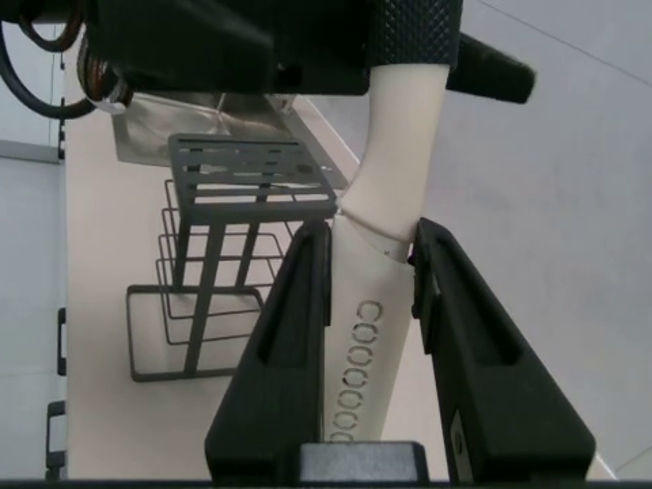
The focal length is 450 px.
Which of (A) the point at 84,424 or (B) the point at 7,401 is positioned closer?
(A) the point at 84,424

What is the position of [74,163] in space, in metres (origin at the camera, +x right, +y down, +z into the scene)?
(-0.350, -0.113, 0.624)

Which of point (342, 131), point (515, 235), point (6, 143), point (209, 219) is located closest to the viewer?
point (209, 219)

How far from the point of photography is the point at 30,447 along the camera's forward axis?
96.2 centimetres

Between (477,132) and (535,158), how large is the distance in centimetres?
12.4

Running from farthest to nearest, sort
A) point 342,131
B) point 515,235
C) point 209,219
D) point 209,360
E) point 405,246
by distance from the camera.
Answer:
1. point 342,131
2. point 515,235
3. point 209,360
4. point 209,219
5. point 405,246

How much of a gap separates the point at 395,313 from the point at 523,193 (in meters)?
0.565

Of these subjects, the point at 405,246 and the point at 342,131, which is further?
the point at 342,131

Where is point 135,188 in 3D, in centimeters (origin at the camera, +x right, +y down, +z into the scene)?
(-26.7, -7.9, 62.9)

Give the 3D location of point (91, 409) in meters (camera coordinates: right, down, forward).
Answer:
(-0.199, 0.141, 0.381)

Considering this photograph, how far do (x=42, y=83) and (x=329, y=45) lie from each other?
5.186 feet

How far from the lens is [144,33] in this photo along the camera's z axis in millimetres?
129

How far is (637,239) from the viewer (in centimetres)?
47.8

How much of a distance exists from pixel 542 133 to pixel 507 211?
0.118m

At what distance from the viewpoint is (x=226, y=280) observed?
0.545 metres

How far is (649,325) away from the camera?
468 mm

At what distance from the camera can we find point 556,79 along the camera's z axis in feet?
1.874

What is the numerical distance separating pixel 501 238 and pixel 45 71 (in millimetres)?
1445

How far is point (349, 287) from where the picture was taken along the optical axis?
124 millimetres

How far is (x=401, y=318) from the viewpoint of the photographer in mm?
129

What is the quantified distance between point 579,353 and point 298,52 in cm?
54.5

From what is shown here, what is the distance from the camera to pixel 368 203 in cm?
11.8

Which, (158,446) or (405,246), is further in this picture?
(158,446)
